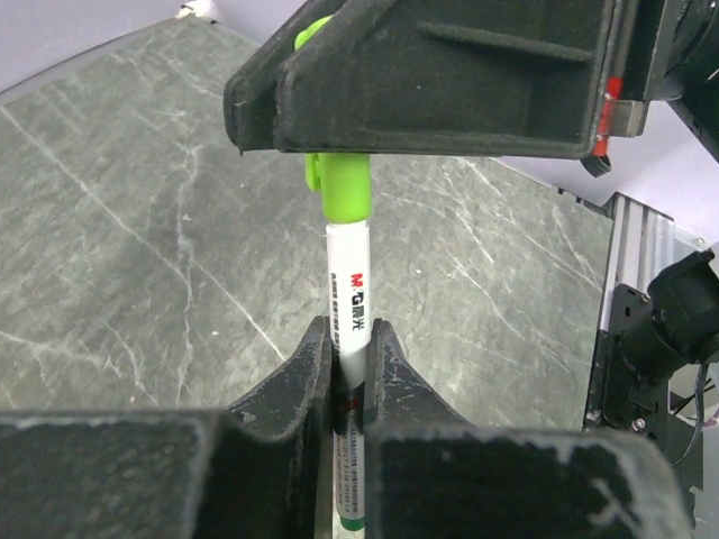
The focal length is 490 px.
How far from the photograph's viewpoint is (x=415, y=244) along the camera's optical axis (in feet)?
1.839

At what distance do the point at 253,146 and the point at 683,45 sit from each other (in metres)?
0.162

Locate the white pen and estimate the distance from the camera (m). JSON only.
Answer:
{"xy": [351, 270], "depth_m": 0.107}

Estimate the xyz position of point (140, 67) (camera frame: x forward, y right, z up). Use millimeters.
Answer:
(646, -286, 265)

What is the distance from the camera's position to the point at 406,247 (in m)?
0.554

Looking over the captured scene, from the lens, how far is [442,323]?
50.0 centimetres

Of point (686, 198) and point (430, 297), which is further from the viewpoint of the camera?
point (686, 198)

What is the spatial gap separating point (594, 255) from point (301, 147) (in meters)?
0.620

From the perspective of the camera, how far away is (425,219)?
589 mm

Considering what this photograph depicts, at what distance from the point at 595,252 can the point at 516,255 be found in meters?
0.125

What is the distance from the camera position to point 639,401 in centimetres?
47.8

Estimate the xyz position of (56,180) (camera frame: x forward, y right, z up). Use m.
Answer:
(0.506, -0.309, 0.091)

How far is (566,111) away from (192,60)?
68.1 cm

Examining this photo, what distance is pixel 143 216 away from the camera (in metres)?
0.501

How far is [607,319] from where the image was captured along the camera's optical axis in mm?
553

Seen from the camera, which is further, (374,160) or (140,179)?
(374,160)

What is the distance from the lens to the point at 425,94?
10.0 centimetres

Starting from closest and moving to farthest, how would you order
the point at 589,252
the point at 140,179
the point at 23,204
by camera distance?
the point at 23,204 → the point at 140,179 → the point at 589,252
